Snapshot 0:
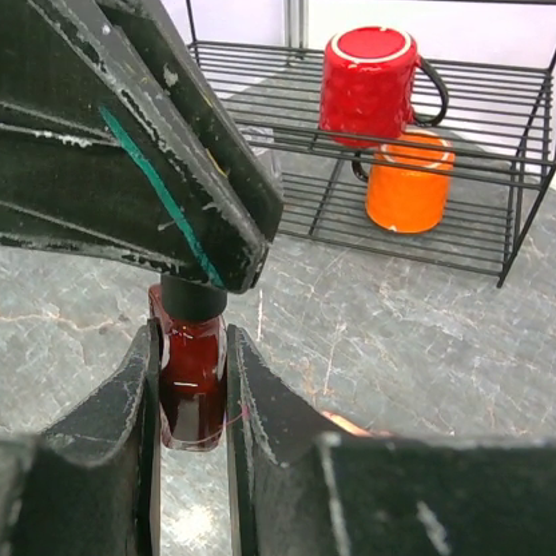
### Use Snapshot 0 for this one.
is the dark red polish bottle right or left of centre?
left

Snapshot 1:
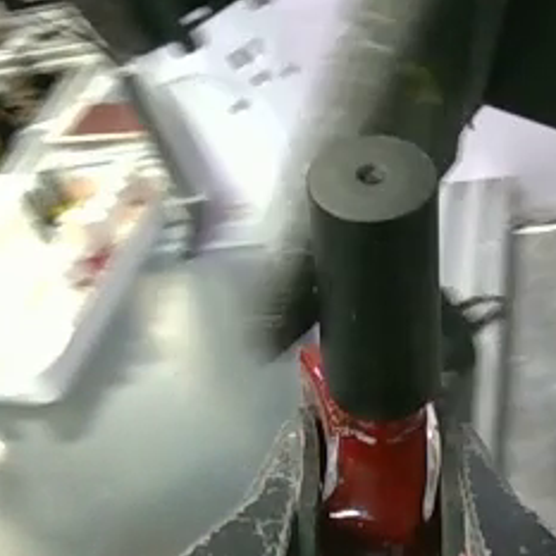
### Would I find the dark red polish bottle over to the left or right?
right

